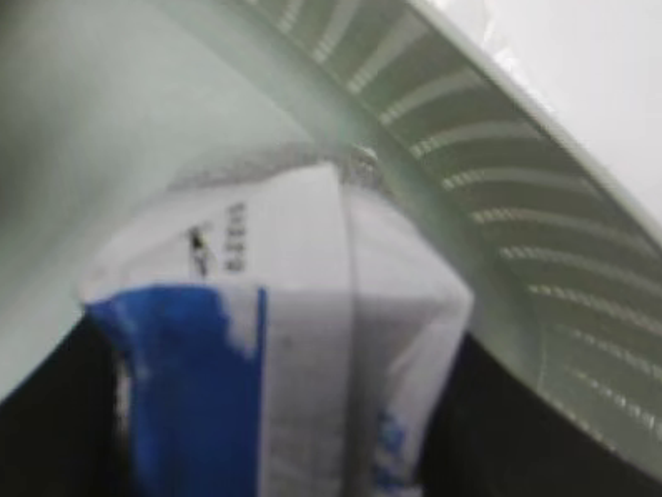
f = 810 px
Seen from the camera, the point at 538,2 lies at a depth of 9 in.
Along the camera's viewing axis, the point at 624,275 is 9 in out.
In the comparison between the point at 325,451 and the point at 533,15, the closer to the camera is the point at 325,451.
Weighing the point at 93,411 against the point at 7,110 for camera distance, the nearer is the point at 93,411.
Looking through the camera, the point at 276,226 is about 3 in away.
